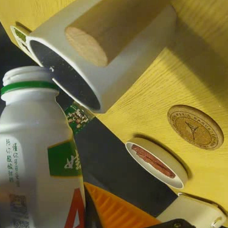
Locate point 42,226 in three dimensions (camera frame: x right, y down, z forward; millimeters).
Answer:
(-32, 70, 86)

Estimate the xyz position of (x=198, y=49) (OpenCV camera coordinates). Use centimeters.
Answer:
(7.1, -5.5, 14.2)

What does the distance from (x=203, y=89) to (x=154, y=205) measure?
2.391ft

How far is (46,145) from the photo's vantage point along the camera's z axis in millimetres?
97

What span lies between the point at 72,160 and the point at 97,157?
2.183ft

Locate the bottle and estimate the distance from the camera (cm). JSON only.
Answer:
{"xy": [39, 185], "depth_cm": 9.0}

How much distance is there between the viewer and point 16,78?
0.336ft

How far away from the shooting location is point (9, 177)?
0.089m

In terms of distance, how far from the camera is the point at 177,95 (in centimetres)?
21.3

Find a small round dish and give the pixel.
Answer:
[156, 162]

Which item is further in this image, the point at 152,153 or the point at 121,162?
the point at 121,162

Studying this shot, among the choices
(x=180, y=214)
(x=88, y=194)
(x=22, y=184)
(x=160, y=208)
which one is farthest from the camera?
(x=160, y=208)

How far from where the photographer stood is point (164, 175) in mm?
422

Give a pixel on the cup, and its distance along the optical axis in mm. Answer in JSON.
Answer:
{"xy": [130, 63], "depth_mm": 109}

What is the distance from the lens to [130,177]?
75.2 centimetres

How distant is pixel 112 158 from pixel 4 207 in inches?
26.87

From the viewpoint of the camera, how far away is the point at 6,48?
0.795m

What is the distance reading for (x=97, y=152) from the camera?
755mm

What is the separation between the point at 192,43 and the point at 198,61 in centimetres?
1.8

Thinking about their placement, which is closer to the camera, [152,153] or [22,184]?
[22,184]
